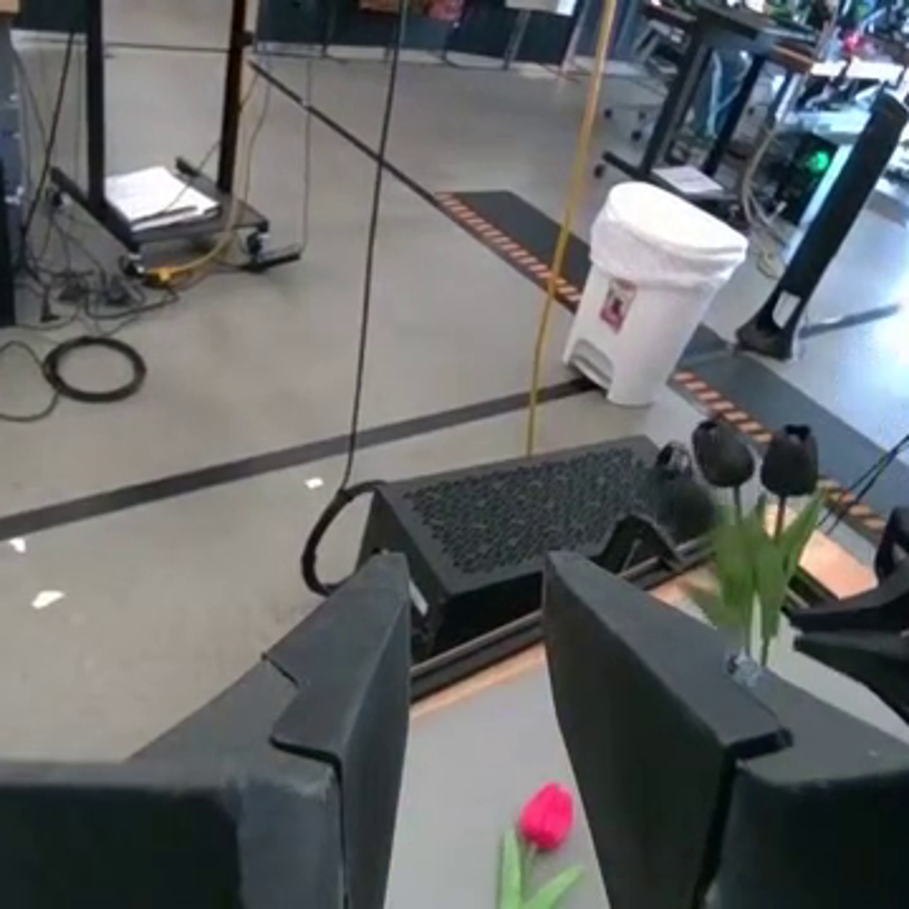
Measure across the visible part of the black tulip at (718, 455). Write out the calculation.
Real size ~ 4.3 cm
Edge pixels: (694, 432), (743, 480)
Apparent size = sqrt((743 - 694)**2 + (480 - 432)**2) = 69 px
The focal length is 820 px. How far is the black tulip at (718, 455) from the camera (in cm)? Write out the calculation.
Depth = focal length * real size / apparent size = 820 * 4.3 / 69 = 51.1 cm
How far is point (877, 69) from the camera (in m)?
4.44
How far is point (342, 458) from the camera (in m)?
2.20
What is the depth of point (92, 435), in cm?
206.1
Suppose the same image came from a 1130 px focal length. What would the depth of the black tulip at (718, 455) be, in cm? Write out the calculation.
Depth = focal length * real size / apparent size = 1130 * 4.3 / 69 = 70.4 cm
